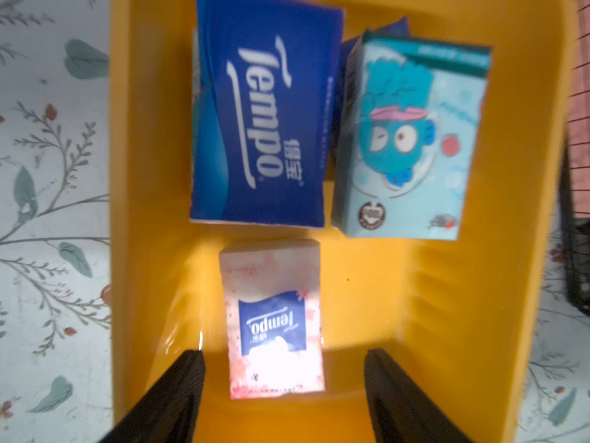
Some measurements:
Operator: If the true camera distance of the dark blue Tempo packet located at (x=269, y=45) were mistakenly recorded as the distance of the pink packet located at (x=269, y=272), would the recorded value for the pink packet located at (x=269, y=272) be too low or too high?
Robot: Too low.
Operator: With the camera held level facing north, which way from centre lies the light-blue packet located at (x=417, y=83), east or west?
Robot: East.
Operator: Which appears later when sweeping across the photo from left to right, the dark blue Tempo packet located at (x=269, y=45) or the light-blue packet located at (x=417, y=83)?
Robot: The light-blue packet.
